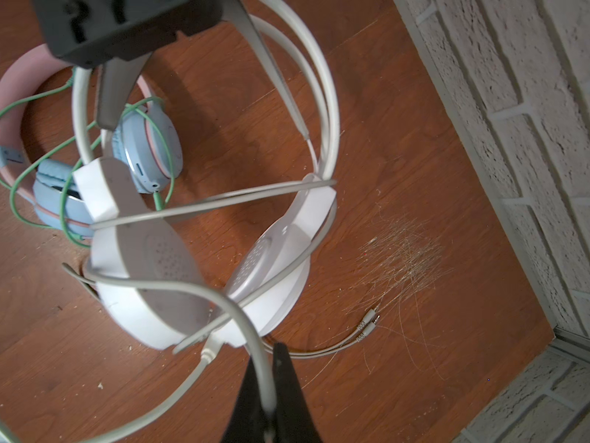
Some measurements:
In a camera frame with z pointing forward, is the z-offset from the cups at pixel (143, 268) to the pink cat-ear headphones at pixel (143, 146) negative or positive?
positive

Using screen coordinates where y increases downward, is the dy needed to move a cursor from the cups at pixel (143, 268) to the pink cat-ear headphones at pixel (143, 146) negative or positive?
negative

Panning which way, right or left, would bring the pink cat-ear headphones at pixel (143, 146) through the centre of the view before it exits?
left

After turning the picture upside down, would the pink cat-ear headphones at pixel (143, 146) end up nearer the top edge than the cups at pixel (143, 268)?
no

